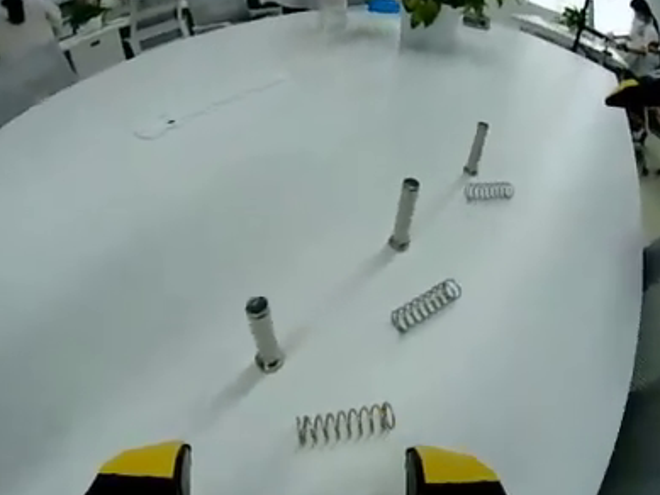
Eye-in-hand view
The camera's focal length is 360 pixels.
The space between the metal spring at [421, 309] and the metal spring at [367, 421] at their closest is 5 centimetres.
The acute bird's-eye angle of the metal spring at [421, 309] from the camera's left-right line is 32 degrees.
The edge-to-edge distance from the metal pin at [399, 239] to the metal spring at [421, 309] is 4 centimetres.
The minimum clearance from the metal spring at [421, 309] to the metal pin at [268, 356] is 7 centimetres.
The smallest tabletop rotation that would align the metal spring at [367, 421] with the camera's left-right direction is 10 degrees.
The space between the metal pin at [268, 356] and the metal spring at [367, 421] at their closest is 3 centimetres.
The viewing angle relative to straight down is 45 degrees.
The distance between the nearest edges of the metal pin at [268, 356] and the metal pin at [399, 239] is 12 centimetres.
